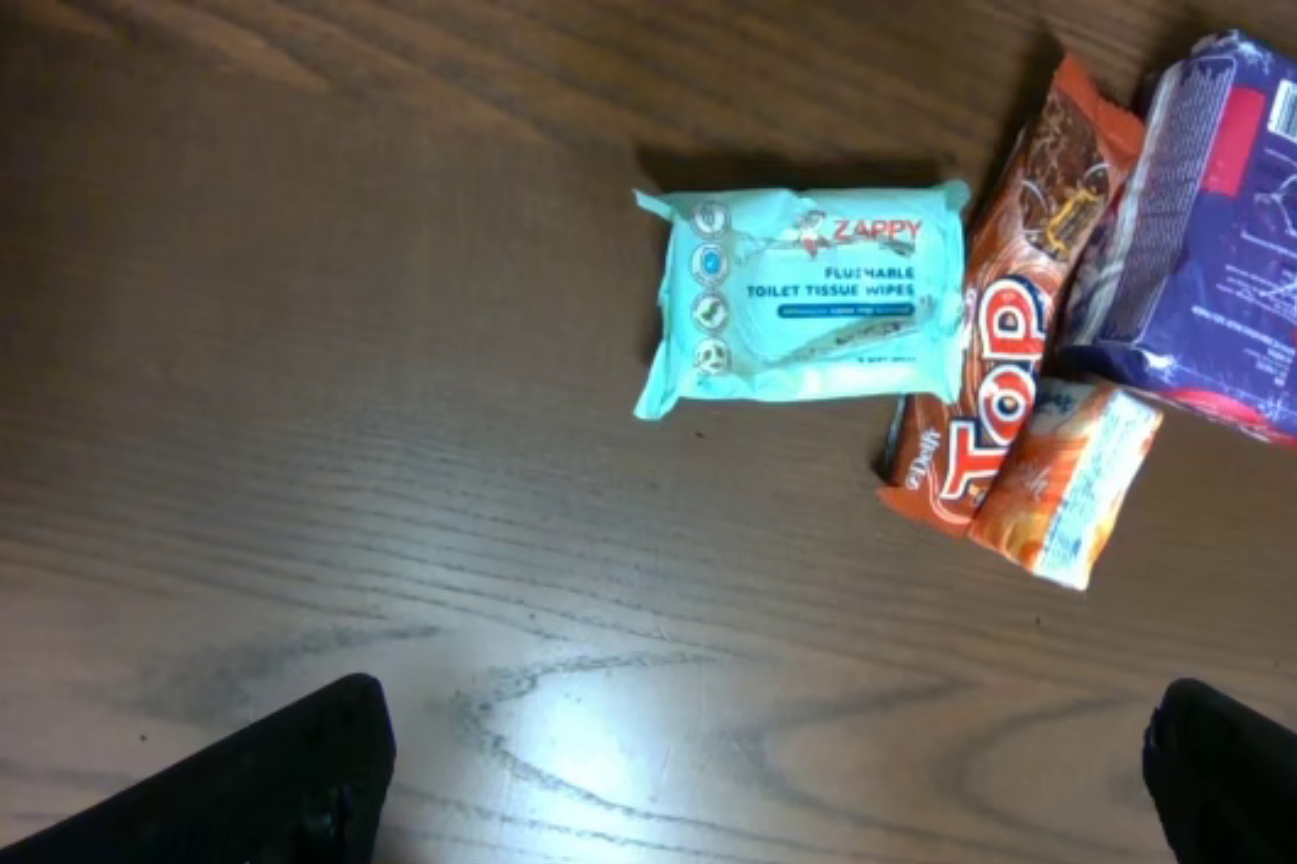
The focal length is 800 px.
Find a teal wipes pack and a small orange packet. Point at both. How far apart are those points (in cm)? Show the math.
Teal wipes pack: pixel (811, 285), depth ≈ 27.5 cm
Small orange packet: pixel (1043, 522), depth ≈ 28.7 cm
Gap across the image ≈ 11.9 cm
Depth gap = 28.7 - 27.5 = 1.2 cm
Straight-line distance = sqrt(gap across the image^2 + depth gap^2) = sqrt(11.9^2 + 1.2^2) = 12.0 cm
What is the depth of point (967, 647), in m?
0.347
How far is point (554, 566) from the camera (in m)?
0.303
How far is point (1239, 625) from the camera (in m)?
0.376
